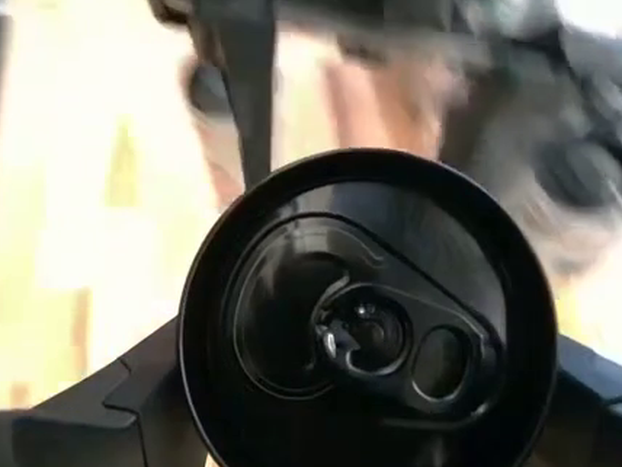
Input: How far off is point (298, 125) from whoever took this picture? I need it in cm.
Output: 45.3
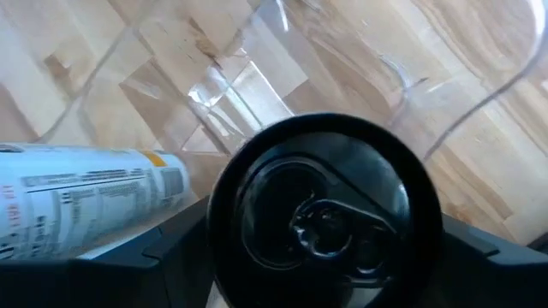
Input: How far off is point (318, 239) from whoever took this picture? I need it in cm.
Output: 7.5
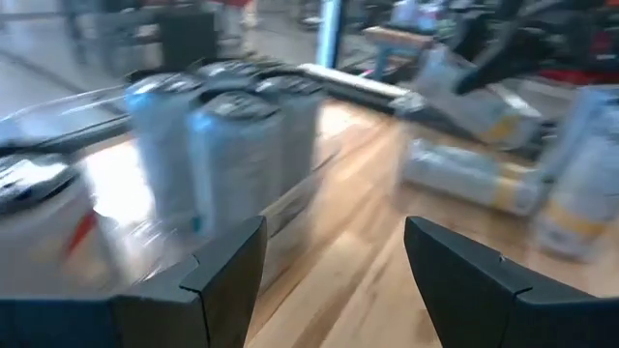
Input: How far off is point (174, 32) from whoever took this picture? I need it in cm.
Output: 303.3
